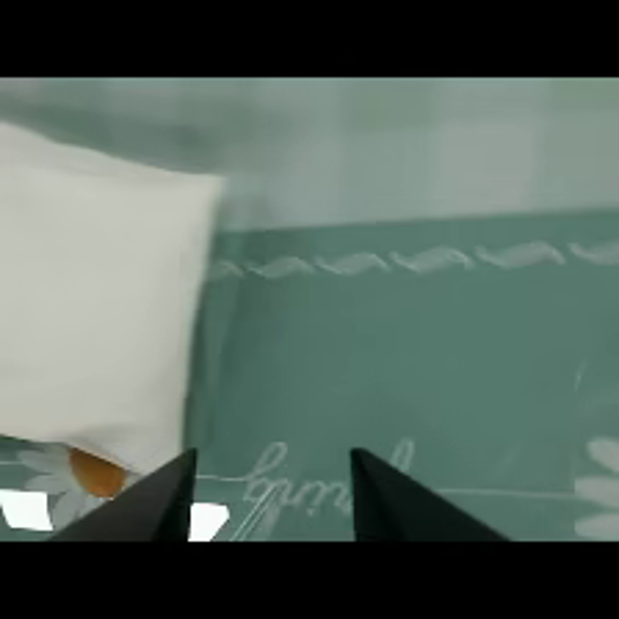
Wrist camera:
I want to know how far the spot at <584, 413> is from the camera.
27.8cm.

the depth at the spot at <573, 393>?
27.8cm or so.

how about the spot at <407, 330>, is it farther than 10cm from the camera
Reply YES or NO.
YES

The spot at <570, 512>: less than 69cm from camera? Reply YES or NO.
YES

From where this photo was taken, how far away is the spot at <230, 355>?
The spot at <230, 355> sits about 34.1cm away.

